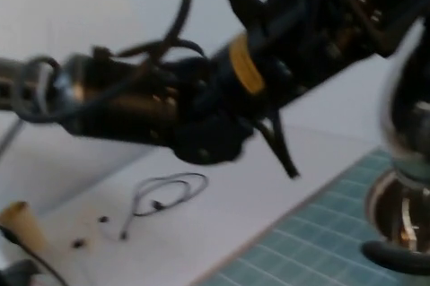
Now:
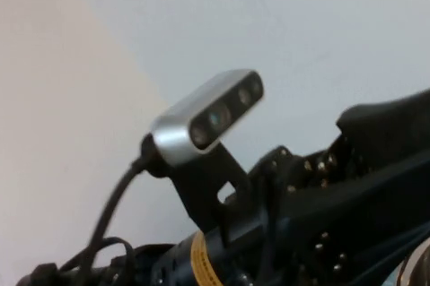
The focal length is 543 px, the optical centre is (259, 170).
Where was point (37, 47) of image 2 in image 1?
out of view
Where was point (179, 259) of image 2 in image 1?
moved
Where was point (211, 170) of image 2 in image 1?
moved
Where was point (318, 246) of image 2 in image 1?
moved
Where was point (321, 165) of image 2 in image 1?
moved
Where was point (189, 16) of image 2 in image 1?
out of view
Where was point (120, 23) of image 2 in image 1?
out of view
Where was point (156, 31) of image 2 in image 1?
out of view
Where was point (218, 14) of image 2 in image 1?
out of view
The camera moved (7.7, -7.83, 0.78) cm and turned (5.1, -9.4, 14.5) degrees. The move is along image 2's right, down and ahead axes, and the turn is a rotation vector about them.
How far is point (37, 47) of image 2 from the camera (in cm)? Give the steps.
Same point in image 1: out of view, so can't triangulate
Depth: about 117.1 cm
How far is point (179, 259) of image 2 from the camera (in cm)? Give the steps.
Same point in image 1: it moved, so can't triangulate
Depth: about 30.1 cm
